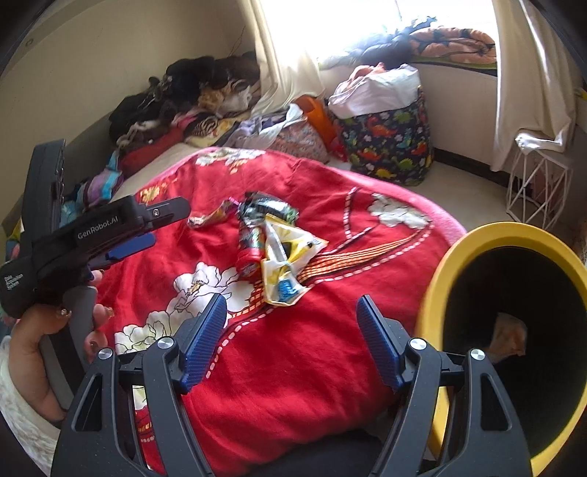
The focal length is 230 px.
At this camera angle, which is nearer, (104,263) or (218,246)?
(104,263)

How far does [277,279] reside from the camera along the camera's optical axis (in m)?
0.20

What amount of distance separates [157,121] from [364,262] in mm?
1764

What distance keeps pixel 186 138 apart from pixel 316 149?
95.7cm

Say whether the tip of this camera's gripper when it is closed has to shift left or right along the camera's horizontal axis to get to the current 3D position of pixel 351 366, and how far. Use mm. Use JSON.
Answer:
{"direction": "right", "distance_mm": 47}

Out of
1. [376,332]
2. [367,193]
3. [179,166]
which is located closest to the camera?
[376,332]

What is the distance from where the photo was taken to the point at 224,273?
0.862 feet

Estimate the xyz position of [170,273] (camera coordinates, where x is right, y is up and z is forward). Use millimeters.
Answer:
(-157, -41, 260)

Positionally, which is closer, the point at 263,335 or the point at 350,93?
the point at 263,335

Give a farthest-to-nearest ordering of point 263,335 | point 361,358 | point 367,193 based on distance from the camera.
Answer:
point 367,193
point 263,335
point 361,358

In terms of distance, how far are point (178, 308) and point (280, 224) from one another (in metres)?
0.15

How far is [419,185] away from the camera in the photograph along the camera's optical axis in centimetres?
107.4

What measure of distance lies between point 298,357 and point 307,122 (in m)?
1.50

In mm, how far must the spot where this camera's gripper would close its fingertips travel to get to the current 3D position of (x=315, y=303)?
71

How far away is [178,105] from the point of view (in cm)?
128.8

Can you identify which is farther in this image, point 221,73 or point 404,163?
point 221,73

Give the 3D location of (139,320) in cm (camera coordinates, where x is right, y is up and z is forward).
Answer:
(-19.3, -10.0, 22.4)

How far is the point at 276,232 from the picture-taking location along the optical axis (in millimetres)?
248

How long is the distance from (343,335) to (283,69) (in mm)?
1779

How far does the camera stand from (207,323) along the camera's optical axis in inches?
3.74

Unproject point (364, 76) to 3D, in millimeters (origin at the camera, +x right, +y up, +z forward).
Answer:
(348, 784, 820)

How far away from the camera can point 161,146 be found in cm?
130.2

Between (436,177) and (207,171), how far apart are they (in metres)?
1.20

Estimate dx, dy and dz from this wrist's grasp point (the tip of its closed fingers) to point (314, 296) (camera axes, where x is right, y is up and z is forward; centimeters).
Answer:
(2.0, -1.4, 7.1)

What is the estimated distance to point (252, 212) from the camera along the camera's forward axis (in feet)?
0.89

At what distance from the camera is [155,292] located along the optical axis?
246mm

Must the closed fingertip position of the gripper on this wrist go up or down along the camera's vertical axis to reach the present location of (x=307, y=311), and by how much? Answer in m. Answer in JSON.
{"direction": "down", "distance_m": 0.026}
